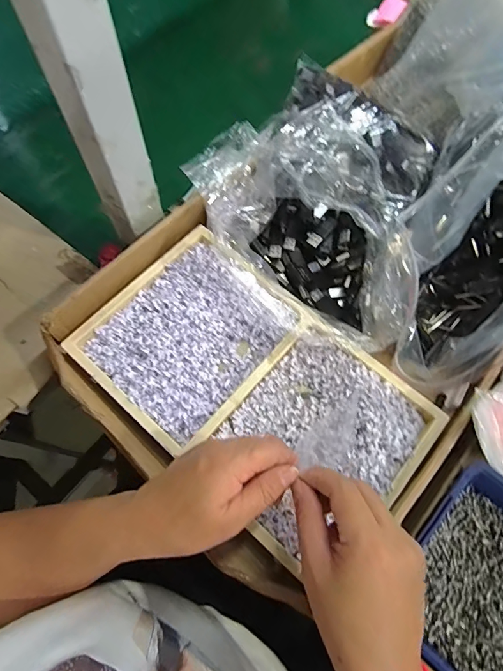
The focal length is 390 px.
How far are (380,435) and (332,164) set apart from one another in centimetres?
25.6

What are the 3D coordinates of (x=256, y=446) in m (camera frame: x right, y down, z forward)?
(0.003, 0.075, 0.262)

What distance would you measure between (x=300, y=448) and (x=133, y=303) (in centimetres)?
22.2

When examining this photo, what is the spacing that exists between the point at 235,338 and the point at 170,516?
0.641 ft

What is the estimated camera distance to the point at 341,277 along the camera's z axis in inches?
16.95

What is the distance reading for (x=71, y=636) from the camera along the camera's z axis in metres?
0.237

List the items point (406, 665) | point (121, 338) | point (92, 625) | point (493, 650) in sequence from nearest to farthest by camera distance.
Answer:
point (406, 665) → point (92, 625) → point (493, 650) → point (121, 338)

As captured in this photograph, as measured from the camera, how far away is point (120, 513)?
0.850 feet

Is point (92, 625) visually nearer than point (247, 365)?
Yes

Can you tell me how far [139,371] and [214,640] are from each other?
0.834 ft

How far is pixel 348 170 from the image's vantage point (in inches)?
14.31

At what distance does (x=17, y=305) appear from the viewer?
0.432 meters

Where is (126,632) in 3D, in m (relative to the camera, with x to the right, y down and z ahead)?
(-0.082, 0.194, 0.254)

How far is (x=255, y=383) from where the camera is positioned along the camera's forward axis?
0.374m

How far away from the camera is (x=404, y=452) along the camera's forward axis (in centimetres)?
34.9

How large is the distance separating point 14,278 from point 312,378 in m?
0.351

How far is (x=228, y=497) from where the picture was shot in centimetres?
24.9

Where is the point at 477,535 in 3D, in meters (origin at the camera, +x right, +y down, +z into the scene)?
(0.186, 0.164, 0.319)

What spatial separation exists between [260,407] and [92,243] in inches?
12.08

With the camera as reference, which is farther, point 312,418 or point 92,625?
point 312,418

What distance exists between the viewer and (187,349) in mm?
381

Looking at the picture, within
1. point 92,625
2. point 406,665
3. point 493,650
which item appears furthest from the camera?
point 493,650

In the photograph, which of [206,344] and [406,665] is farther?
[206,344]
